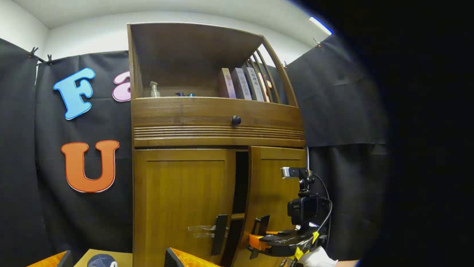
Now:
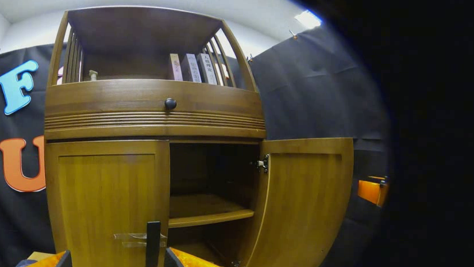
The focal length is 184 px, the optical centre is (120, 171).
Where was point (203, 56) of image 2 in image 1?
[249, 70]
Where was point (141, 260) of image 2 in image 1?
[206, 249]
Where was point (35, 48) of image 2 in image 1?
[88, 55]
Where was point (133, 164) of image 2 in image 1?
[208, 169]
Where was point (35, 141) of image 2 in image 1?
[97, 145]
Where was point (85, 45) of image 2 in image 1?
[144, 57]
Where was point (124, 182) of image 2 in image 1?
[200, 183]
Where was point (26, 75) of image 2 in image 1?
[84, 82]
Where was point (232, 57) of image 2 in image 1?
[270, 65]
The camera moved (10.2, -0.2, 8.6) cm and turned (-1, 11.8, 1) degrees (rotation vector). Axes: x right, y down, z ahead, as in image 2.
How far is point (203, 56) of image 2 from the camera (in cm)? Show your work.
Match in image 1: (249, 70)
Lens distortion: too large to triangulate
Depth ≈ 53.2 cm
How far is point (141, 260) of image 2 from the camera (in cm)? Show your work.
Match in image 1: (206, 249)
Lens distortion: too large to triangulate
Depth ≈ 40.3 cm
